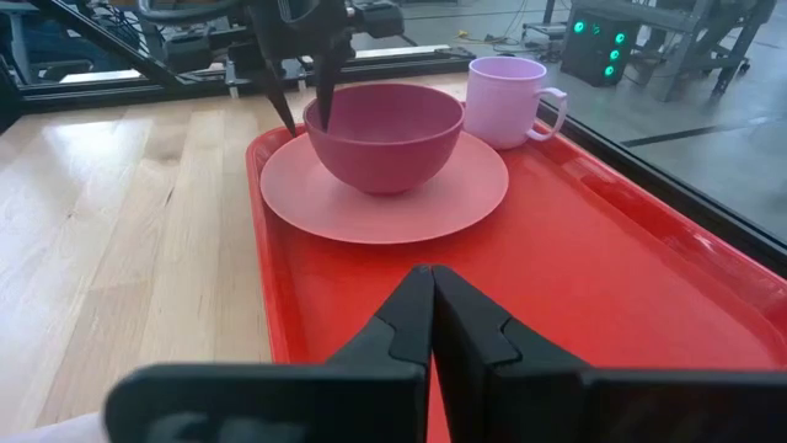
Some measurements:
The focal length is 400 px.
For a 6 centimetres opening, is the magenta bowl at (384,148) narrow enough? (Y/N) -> N
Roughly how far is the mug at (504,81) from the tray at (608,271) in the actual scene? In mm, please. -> Best guess: 229 millimetres.
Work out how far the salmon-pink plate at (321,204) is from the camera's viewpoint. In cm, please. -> The camera is 38.9 centimetres from the salmon-pink plate at (321,204).
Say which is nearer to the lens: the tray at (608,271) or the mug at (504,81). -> Pretty sure it's the tray.
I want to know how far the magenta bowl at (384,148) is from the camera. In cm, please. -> Somewhere near 32.0 centimetres.
